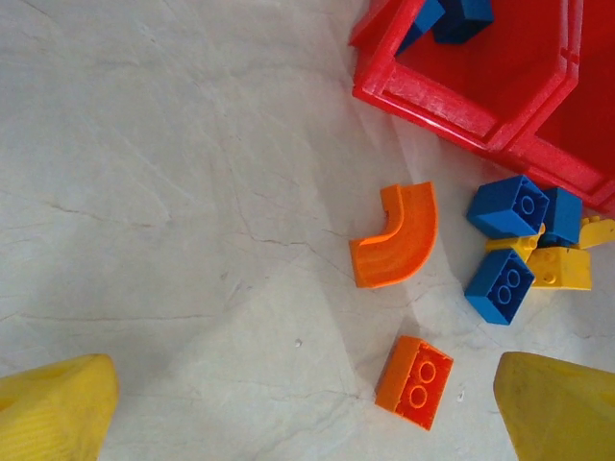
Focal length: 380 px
**Question:** Hey, is the glossy blue four-stud brick at pixel 564,211 within 10 centimetres of your fingertips right now? (yes/no)
**Answer:** no

**Question:** Tell me the horizontal and vertical moves to align the end effector with the red plastic bin at pixel 496,93. Use cm.
**Answer:** right 14.3 centimetres, up 4.3 centimetres

**Question:** how far forward must the claw go to be level with the curved orange lego
Use cm.
**Answer:** 14.5 centimetres

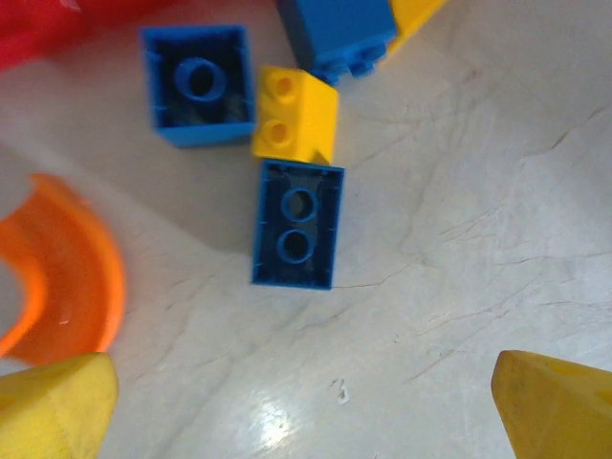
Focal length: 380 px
**Question:** Hey, is the curved orange lego within 18 centimetres of your fingertips right now? (yes/no)
**Answer:** yes

**Question:** Tell me the horizontal and vertical moves to align the end effector with the glossy blue four-stud brick at pixel 338,37. Use cm.
**Answer:** right 1.3 centimetres, up 7.6 centimetres

**Question:** how far forward must the claw go to be level with the yellow brick at pixel 296,104
Use cm.
**Answer:** 7.1 centimetres

